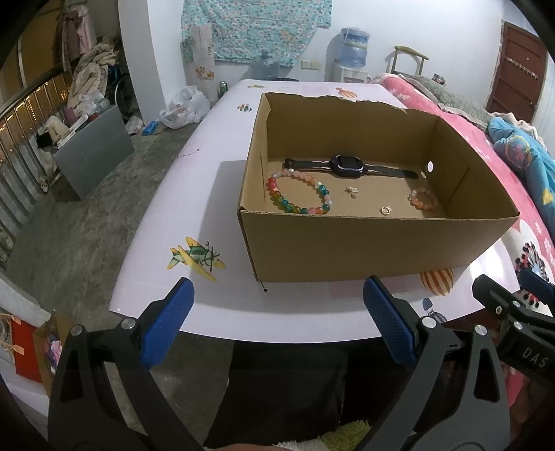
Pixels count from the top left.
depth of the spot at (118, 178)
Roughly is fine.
~41 inches
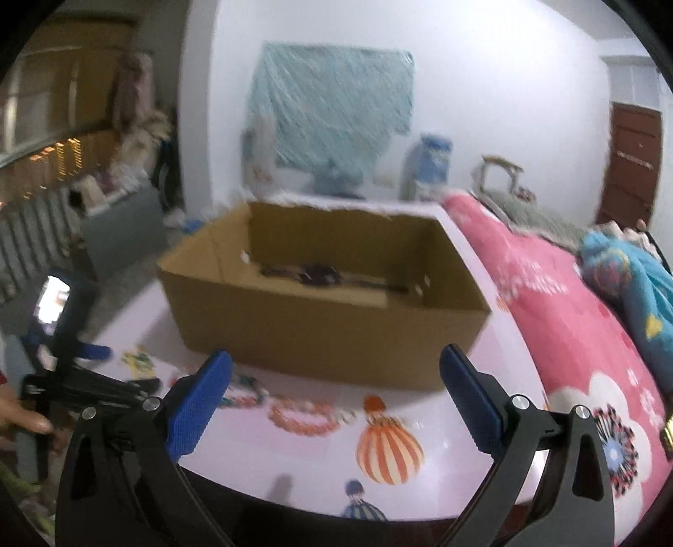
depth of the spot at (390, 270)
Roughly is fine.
~16 inches
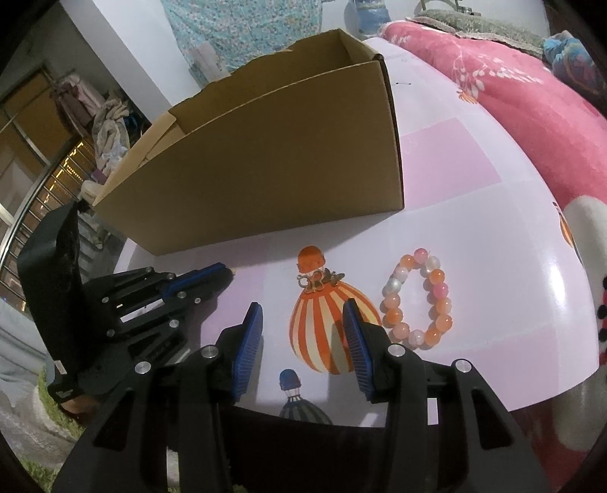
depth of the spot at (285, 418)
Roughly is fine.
~5 inches
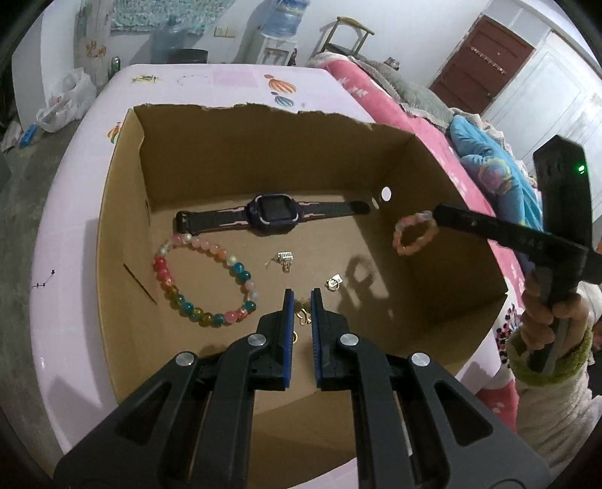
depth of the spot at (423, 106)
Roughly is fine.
~23 inches
